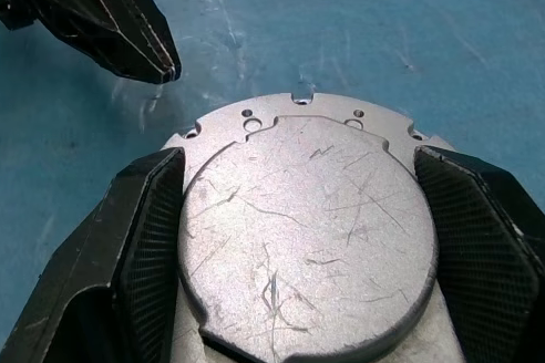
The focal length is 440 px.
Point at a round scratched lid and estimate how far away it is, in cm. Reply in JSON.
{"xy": [309, 237], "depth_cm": 8.2}
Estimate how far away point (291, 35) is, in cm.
21.8
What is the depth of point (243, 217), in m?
0.086
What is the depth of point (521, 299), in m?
0.062
